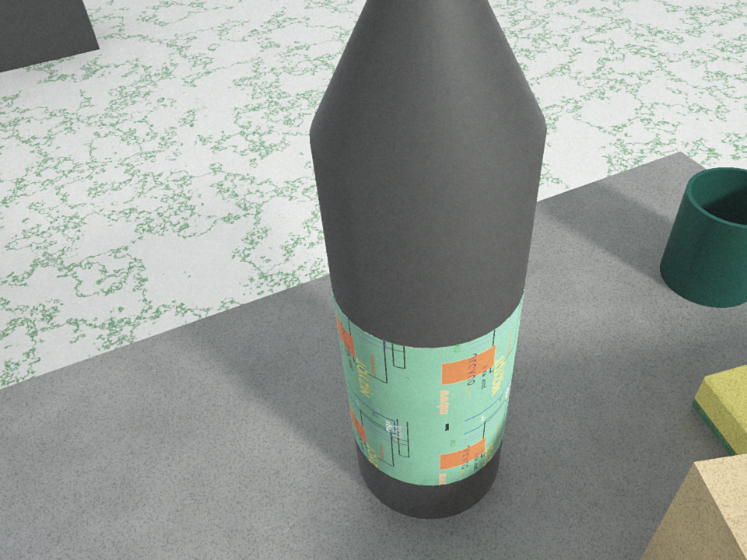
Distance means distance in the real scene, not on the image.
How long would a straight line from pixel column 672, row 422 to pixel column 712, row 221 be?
13.6 centimetres
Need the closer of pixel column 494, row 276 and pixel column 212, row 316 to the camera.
pixel column 494, row 276
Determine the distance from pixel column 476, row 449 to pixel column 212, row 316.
24.9 centimetres
